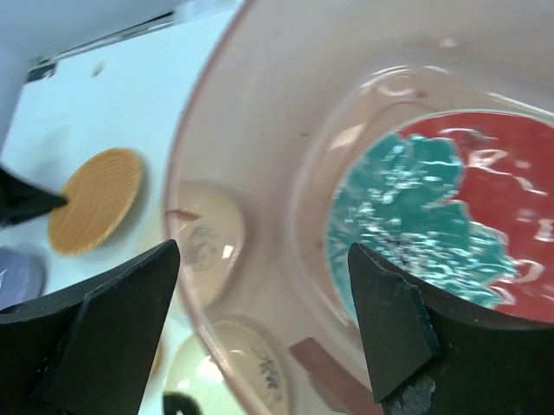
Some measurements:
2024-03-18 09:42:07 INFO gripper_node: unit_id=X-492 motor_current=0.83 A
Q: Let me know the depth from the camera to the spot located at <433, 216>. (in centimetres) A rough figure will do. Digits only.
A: 29
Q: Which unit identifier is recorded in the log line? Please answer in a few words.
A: Unit X-492
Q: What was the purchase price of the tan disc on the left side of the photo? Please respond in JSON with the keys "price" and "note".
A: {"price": null, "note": "The price cannot be determined from the photo."}
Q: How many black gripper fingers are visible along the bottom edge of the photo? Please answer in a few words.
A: Two gripper fingers
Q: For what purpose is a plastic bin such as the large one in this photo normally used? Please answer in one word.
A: Storage
